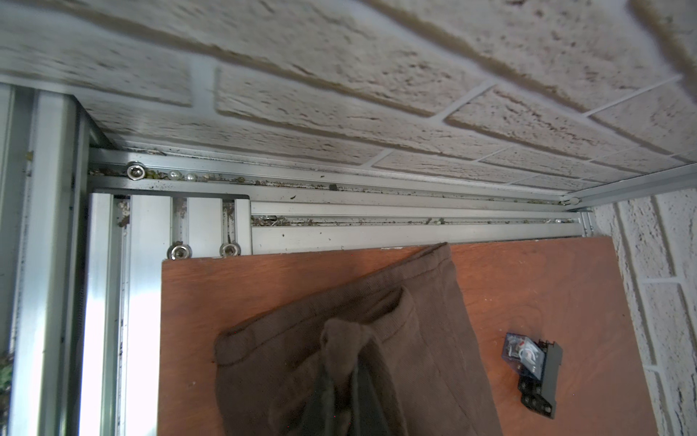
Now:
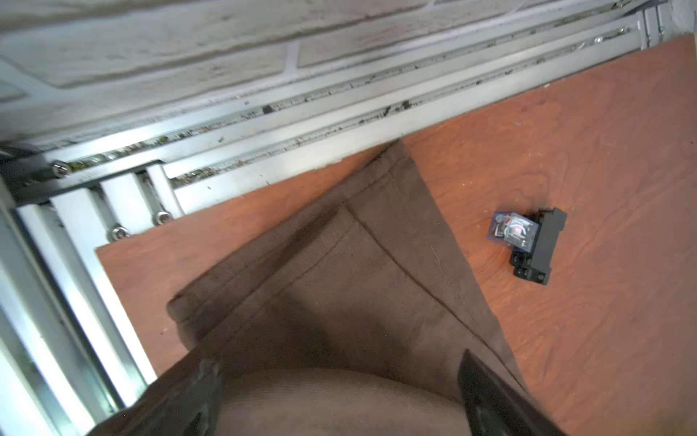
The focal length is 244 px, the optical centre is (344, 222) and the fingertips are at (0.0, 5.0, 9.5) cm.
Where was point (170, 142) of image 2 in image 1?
[245, 184]
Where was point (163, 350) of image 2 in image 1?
[183, 409]
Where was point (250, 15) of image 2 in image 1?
[387, 123]
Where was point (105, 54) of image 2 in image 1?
[279, 106]
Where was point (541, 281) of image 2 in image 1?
[548, 414]
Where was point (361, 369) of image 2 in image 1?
out of view
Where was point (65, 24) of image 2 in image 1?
[284, 79]
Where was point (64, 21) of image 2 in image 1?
[286, 77]
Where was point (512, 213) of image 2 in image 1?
[525, 337]
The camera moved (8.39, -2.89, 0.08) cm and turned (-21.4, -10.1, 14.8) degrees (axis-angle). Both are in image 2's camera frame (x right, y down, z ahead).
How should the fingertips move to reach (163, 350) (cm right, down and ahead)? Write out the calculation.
Same point in image 1: (183, 409)
Lens distortion: small
Corrected for the turn = (183, 409) rotated by (21.4, 10.1, -14.8) degrees = (290, 305)
Shift in x = 290 - 163 = 127 px
Pixels from centre = 290 - 344 = -54 px
Depth = (focal length * move right - pixels from centre * move ahead) / shift = (244 * 8.39 - (-54) * 0.08) / 127 = (2047.16 - (-4.32)) / 127 = 2051.48 / 127 = 16.2 cm
Right of the camera ≈ -12.1 cm
Down from the camera ≈ 7.9 cm
From the fingertips = (right, down, depth) - fingertips = (-12.1, 7.9, 16.2) - (0.0, 5.0, 9.5) = (-12.1, 2.9, 6.7) cm
If I closed now, would that point be between the fingertips? no
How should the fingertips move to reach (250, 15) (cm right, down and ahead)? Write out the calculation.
Same point in image 1: (387, 123)
Lens distortion: small
Corrected for the turn = (387, 123) rotated by (21.4, 10.1, -14.8) degrees = (402, -36)
Shift in x = 402 - 250 = 152 px
Pixels from centre = 402 - 344 = 58 px
Depth = (focal length * move right - pixels from centre * move ahead) / shift = (244 * 8.39 - 58 * 0.08) / 152 = (2047.16 - 4.64) / 152 = 2042.52 / 152 = 13.4 cm
Right of the camera ≈ -5.2 cm
Down from the camera ≈ -10.7 cm
From the fingertips = (right, down, depth) - fingertips = (-5.2, -10.7, 13.4) - (0.0, 5.0, 9.5) = (-5.2, -15.7, 3.9) cm
If I closed now, would that point be between the fingertips? no
